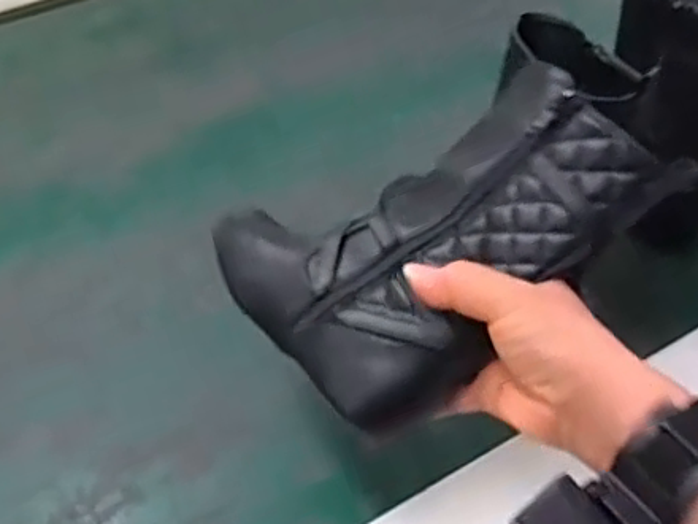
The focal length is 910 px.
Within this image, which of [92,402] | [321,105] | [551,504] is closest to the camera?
[551,504]

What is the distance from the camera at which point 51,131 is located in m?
0.918

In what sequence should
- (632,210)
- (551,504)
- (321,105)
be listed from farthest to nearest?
(321,105), (632,210), (551,504)

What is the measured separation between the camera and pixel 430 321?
452 mm

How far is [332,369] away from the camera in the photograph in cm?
46.1

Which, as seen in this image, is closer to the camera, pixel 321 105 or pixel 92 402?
pixel 92 402

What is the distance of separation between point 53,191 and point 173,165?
11.3 centimetres

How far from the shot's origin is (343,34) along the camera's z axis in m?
1.025

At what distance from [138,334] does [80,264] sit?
0.106 metres

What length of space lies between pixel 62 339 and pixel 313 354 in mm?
287

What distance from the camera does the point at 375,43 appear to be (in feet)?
3.236

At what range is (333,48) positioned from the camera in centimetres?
98.5

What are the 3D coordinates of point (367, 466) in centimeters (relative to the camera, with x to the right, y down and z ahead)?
(1.1, 12.2, 54.5)

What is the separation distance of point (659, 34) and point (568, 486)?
0.353m

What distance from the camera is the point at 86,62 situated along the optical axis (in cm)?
102.9

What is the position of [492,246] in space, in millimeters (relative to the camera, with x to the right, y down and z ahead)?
(71, -7, 449)

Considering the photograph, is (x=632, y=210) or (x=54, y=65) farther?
(x=54, y=65)

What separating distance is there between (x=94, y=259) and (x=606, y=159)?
45.3 cm

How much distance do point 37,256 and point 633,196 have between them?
1.677ft

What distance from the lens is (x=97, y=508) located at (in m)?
0.564

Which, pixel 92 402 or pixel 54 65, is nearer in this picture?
pixel 92 402

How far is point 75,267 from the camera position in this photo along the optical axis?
0.740m

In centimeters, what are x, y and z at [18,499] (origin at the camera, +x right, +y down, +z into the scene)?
(-20.6, 14.8, 57.9)
